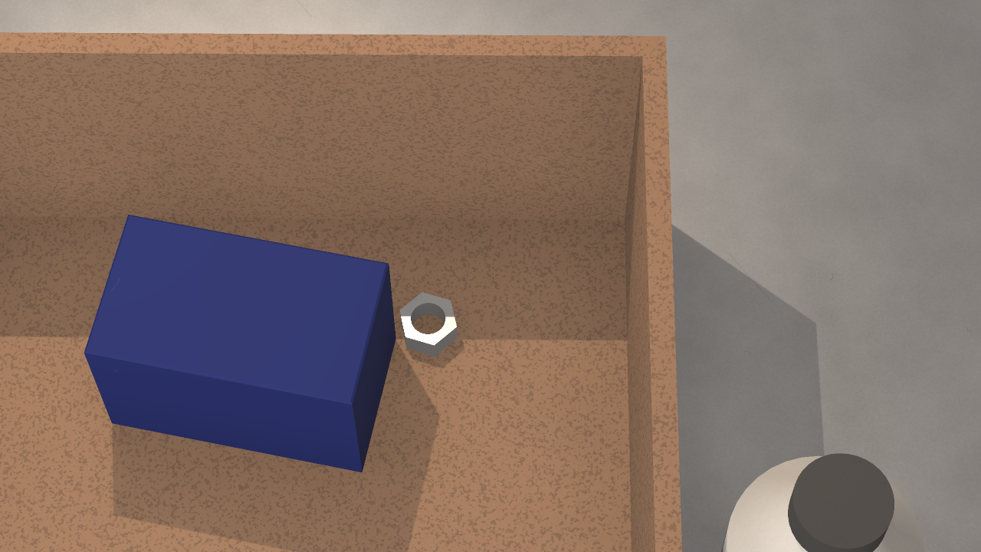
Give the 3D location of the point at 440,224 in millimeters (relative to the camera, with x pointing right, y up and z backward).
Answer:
(-19, 20, -856)

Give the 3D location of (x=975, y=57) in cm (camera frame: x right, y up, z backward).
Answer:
(19.2, 8.7, -89.2)

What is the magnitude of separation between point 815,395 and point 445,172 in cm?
15.9

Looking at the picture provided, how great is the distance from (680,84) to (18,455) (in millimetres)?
292

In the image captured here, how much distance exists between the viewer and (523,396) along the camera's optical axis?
824 mm

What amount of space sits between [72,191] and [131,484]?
0.114 meters

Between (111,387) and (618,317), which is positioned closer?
(111,387)

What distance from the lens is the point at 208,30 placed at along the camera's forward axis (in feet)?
2.949

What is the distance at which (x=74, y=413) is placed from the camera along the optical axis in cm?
82.2

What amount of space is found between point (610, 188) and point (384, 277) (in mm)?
105

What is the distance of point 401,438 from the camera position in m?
0.817

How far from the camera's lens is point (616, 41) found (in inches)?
29.71

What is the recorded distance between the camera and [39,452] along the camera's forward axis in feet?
2.673

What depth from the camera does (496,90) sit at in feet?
2.535

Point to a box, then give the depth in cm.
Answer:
(244, 342), 76.4 cm

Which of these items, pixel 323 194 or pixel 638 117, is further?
pixel 323 194

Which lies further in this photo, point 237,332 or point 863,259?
point 863,259

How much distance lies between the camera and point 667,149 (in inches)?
28.98
